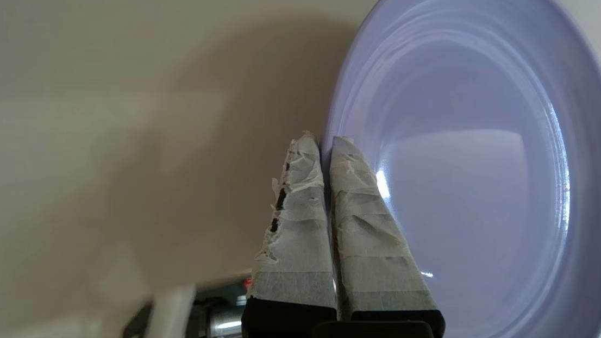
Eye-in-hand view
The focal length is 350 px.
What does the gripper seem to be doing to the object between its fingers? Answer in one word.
Grasping

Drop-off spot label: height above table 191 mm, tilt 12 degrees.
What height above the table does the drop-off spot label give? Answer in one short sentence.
The label gives a height of 191 mm above the table.

Where along the depth axis is the point at <593, 188>, counting from the camera in inches? Just the number.
7.9

depth from camera for the point at <461, 251>
Report lengths in inches. Just the number.
7.3

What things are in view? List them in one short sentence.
There is a pale purple dish, two gripper fingers wrapped in tape, a pale surface, and some dark and shiny metallic parts near the bottom.

Not the pixel distance, the real one: how far is the spot at <488, 186> from the point at <461, 251> in inches? Just the number.
1.5

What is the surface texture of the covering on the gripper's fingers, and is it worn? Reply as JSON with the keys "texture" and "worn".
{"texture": "wrinkled", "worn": true}

